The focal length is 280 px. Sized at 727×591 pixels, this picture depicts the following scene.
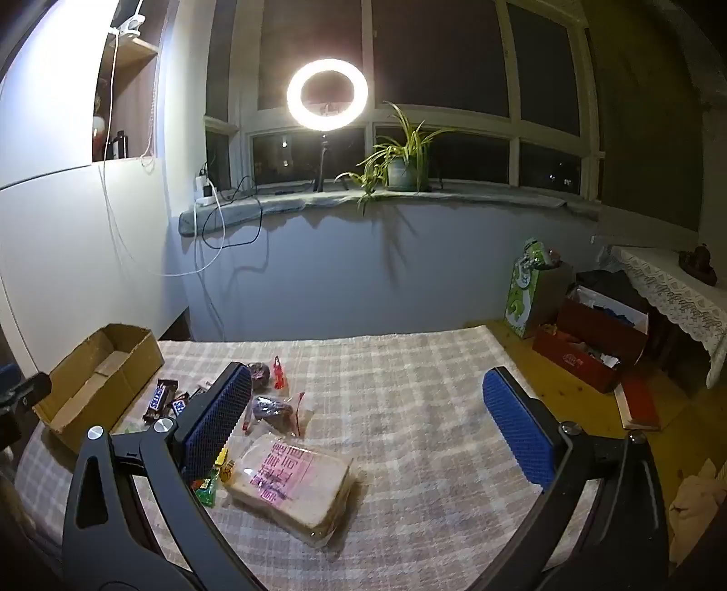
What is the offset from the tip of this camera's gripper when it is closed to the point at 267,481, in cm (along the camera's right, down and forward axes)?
(-8.6, 13.2, 6.0)

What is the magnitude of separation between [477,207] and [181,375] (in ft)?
2.787

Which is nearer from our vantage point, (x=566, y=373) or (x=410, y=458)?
(x=410, y=458)

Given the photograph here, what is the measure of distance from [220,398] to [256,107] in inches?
64.05

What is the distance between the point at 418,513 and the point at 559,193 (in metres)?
2.003

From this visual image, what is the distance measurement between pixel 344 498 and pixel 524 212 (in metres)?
0.907

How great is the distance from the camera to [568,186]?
58.86 inches

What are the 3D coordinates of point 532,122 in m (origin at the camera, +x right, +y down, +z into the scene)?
(1.065, -1.047, 1.312)

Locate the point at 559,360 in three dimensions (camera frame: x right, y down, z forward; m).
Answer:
(0.579, 0.219, 0.666)

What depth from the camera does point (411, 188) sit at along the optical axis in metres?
0.763

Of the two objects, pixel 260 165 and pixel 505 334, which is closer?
pixel 505 334

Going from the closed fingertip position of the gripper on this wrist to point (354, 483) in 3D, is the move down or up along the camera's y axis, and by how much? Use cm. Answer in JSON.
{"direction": "down", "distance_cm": 15.6}

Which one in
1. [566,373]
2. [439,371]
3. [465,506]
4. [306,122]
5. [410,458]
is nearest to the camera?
[465,506]

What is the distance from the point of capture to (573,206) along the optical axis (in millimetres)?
776

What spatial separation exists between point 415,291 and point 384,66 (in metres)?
1.274

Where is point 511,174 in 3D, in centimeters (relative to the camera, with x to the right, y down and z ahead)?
(91.1, -69.9, 146.6)

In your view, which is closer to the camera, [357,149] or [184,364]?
[184,364]

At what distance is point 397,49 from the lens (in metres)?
1.146

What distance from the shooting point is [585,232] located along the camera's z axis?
816 millimetres

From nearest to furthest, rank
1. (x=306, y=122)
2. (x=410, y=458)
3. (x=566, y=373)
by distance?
(x=410, y=458), (x=566, y=373), (x=306, y=122)

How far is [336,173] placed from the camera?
4.805 ft

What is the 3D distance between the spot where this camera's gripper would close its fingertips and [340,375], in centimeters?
27.1

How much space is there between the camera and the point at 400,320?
0.912 metres

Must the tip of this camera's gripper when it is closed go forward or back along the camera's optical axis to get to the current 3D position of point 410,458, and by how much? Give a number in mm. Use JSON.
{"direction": "forward", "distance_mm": 121}

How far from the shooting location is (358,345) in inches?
17.54

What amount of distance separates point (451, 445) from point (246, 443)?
232 mm

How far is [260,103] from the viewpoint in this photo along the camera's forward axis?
4.025 ft
